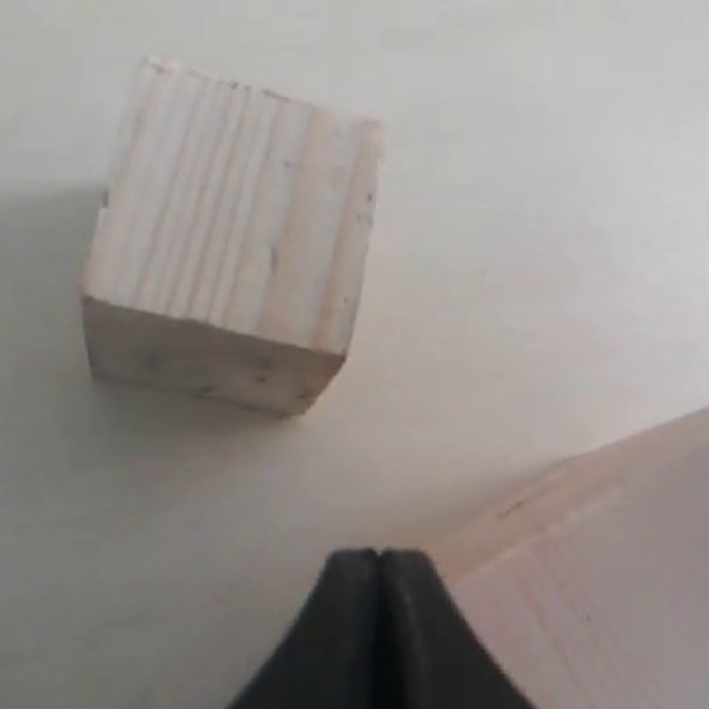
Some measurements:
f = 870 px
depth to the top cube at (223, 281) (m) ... 0.157
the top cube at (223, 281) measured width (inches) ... 1.9
